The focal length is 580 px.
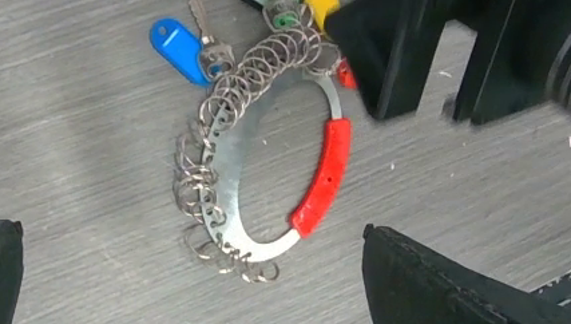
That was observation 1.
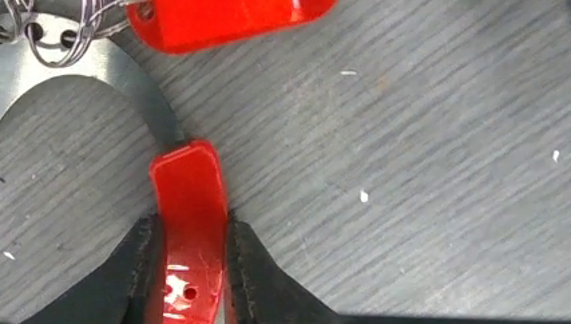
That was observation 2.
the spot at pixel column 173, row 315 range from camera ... 15.1 centimeters
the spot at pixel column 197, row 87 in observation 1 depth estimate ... 34.8 centimeters
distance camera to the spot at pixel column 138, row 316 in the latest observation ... 8.1 centimeters
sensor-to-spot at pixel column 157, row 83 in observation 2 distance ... 13.5 centimeters
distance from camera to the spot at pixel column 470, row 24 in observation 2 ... 14.2 centimeters
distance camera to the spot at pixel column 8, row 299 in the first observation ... 12.8 centimeters
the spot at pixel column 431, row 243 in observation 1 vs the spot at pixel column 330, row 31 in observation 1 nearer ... the spot at pixel column 330, row 31 in observation 1
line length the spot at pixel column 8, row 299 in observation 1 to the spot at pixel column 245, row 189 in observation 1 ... 24.0 centimeters
